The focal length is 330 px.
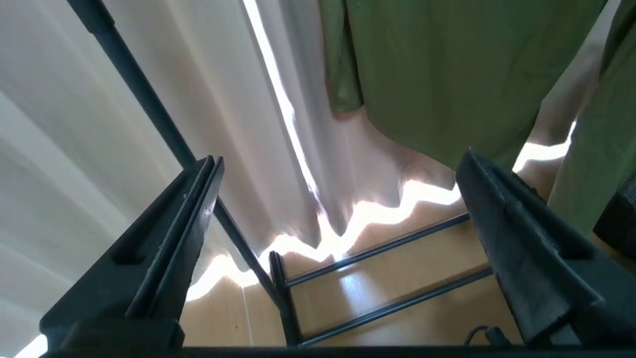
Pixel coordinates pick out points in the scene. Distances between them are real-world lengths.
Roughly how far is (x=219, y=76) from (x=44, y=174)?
1.186 feet

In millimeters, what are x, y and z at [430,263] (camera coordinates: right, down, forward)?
(302, 219, 836)

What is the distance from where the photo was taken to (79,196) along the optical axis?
0.62 meters

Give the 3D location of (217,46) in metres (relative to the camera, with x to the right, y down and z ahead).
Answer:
(-0.152, -0.207, 0.505)

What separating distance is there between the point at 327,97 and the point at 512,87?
345 mm

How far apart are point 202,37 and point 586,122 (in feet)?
1.68

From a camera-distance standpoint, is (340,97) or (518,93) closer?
(518,93)

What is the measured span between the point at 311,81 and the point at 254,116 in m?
0.12

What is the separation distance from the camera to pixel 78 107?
0.52 metres

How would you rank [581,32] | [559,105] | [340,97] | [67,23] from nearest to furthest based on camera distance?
[581,32] → [67,23] → [340,97] → [559,105]

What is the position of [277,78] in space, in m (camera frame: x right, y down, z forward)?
(-0.061, -0.169, 0.544)

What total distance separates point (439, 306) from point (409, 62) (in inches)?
22.99

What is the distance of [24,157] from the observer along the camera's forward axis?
538 millimetres

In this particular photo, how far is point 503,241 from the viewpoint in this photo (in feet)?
0.38

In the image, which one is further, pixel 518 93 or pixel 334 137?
pixel 334 137

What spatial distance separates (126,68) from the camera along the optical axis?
0.901ft

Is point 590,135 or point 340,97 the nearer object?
point 590,135

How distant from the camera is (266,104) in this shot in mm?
577

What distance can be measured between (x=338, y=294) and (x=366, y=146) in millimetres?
384

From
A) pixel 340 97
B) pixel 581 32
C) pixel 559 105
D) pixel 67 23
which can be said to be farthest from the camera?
pixel 559 105

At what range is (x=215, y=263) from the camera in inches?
36.47

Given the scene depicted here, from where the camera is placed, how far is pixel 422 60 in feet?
1.43

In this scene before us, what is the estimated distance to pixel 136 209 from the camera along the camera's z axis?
0.69 metres
